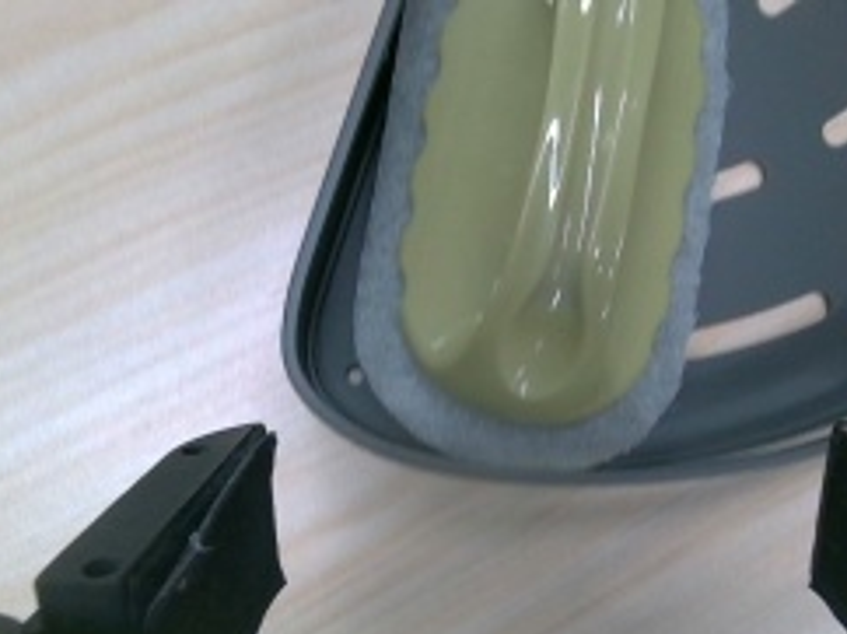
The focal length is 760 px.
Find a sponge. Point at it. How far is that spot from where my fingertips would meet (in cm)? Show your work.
Where the fingertips would meet: at (537, 471), depth ~ 11.4 cm
Sponge: at (470, 401), depth ~ 16.7 cm
Forward = object depth - fingertip depth = 16.7 - 11.4 = 5.3 cm
Right of the fingertips ~ -1.0 cm
Down from the fingertips ~ -1.2 cm
Straight-line distance = sqrt(forward**2 + right**2 + down**2) = sqrt(5.3**2 + (-1.0)**2 + (-1.2)**2) = 5.5 cm
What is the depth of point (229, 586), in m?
0.08
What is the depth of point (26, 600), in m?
0.18
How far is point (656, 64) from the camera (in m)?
0.17
